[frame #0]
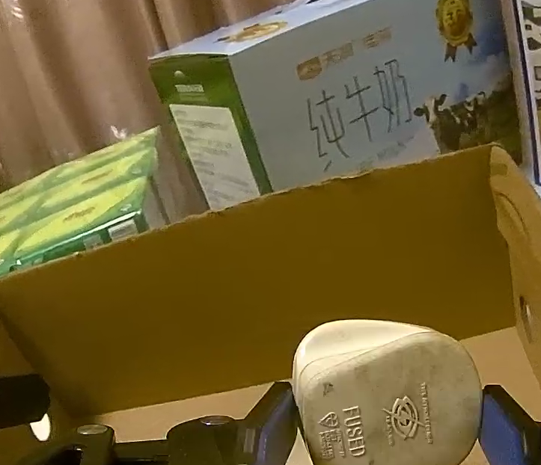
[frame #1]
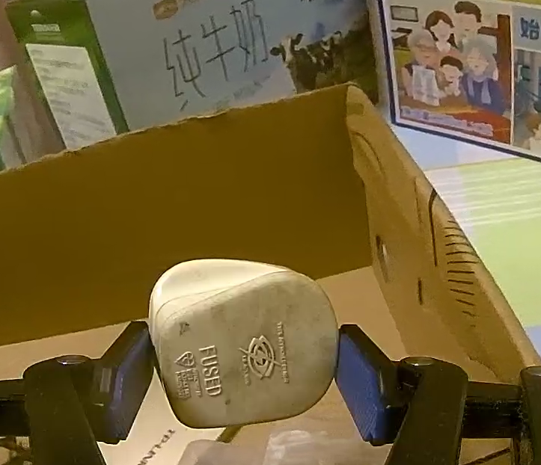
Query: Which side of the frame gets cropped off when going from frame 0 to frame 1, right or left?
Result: Left.
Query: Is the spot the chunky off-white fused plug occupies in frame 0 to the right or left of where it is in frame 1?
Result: Right.
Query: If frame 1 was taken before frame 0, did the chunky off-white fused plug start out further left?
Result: Yes.
